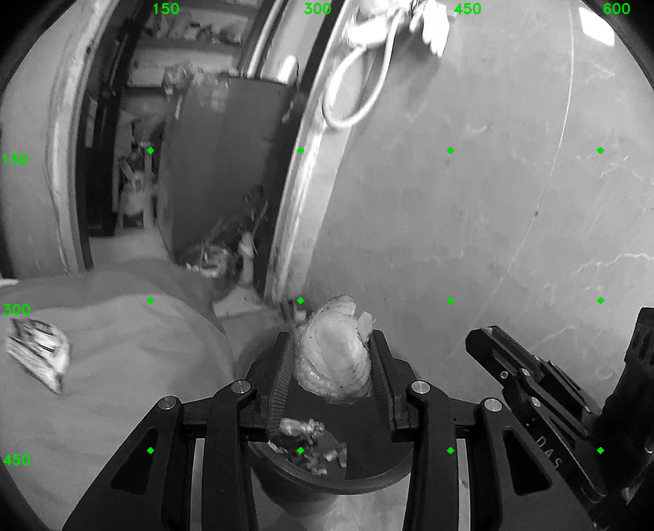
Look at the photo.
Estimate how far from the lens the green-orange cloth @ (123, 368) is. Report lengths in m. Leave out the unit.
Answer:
0.131
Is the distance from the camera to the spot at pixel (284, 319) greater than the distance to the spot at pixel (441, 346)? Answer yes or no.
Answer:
Yes.
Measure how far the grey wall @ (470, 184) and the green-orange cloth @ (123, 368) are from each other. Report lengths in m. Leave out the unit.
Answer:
0.646
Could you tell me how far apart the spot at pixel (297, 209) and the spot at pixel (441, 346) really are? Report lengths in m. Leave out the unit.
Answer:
0.606
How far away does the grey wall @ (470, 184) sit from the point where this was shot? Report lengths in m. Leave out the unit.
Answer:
0.474
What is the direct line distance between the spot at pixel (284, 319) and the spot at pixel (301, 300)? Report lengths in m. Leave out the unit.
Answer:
0.119
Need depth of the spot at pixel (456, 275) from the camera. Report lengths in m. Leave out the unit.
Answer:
0.537
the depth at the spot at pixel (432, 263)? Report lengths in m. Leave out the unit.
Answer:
0.583
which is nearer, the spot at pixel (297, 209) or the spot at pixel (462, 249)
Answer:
spot at pixel (462, 249)
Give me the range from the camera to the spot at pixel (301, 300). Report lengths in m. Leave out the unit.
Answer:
1.040
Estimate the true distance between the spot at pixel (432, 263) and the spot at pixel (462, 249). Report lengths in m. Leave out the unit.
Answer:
0.091
